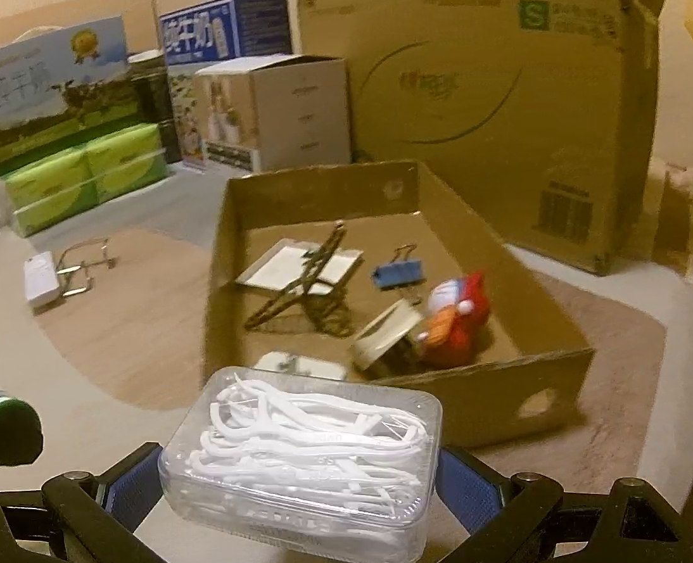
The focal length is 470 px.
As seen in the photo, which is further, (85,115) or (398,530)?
(85,115)

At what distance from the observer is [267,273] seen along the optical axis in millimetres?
435

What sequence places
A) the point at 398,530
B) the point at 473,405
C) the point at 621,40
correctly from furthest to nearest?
1. the point at 621,40
2. the point at 473,405
3. the point at 398,530

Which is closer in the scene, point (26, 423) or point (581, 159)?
point (26, 423)

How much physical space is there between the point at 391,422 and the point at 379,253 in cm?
34.2

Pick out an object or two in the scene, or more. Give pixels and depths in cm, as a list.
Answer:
- box (493, 399): 23.9 cm

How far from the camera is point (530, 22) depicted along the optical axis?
359 millimetres

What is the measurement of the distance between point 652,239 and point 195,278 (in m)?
0.525

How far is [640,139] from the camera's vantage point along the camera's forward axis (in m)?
0.431

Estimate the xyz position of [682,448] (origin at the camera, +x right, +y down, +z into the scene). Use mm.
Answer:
(230, 102, 246)

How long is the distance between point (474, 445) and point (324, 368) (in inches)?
3.97

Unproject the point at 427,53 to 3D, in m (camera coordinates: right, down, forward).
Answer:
(0.087, -0.236, 0.446)

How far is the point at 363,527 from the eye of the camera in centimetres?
10.6

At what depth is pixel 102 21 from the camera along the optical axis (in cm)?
60.5

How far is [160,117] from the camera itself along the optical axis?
0.777 m

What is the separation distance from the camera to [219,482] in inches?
4.55

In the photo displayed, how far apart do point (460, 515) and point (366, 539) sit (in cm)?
2.4

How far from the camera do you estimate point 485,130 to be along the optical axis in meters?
0.444
